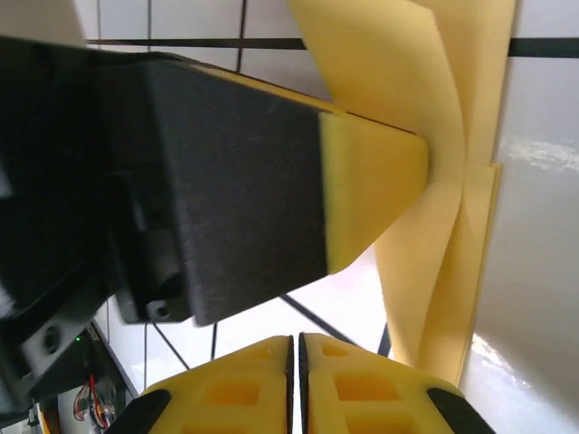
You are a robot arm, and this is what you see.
Query: lateral offset of the creased pale-yellow paper sheet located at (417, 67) from the end effector's fingertips.
Result: right 33 mm
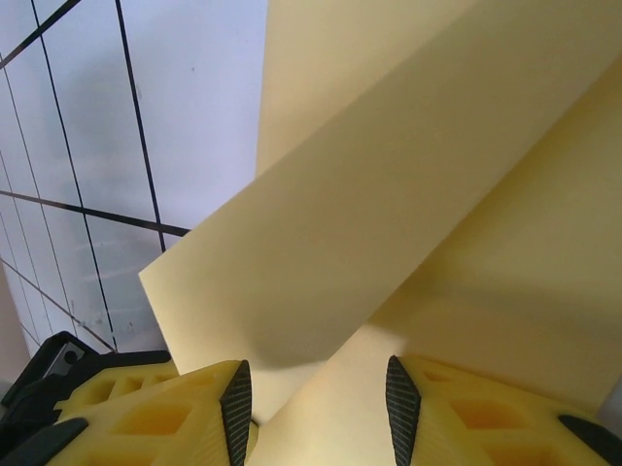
Query: lateral offset of the creased pale-yellow paper sheet located at (282, 274) from the end effector's fingertips.
Result: left 9 mm
